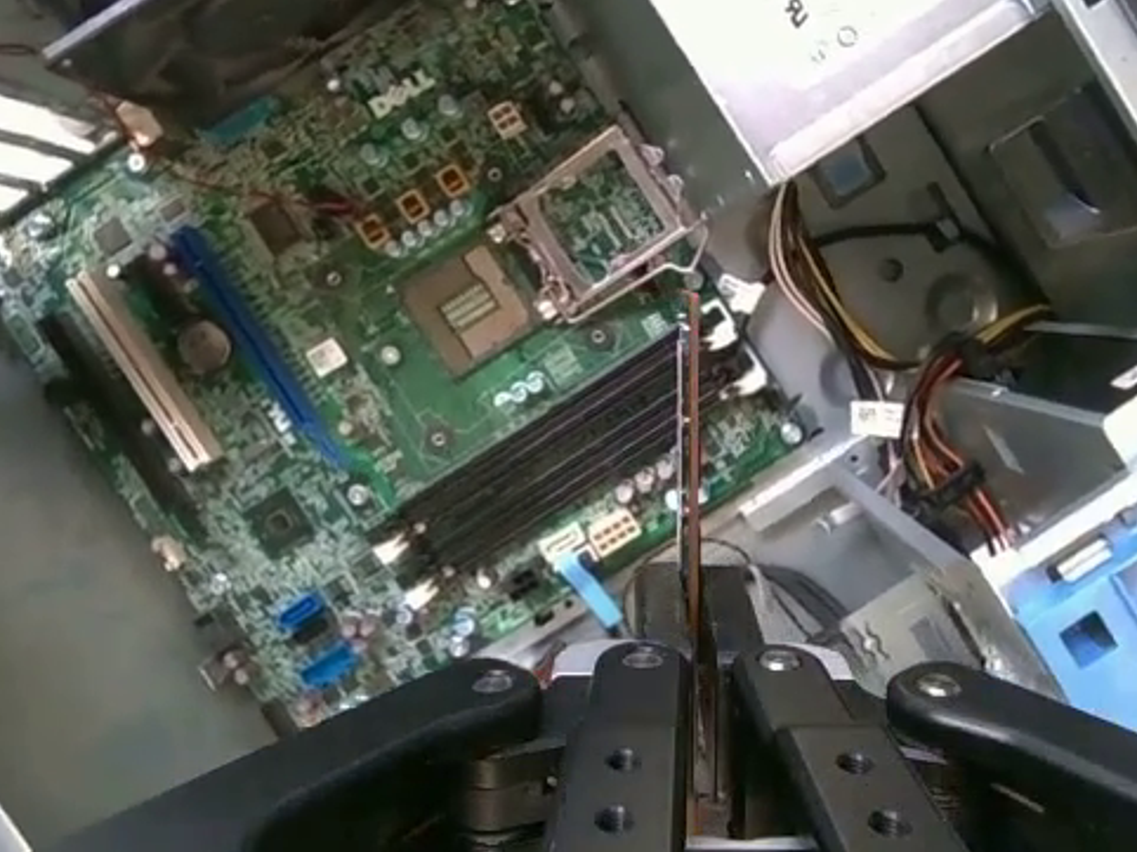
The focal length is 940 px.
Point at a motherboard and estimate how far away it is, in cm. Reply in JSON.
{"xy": [352, 331], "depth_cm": 36.8}
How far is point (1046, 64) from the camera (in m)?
0.250
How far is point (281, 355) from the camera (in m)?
0.366
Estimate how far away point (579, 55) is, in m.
0.372
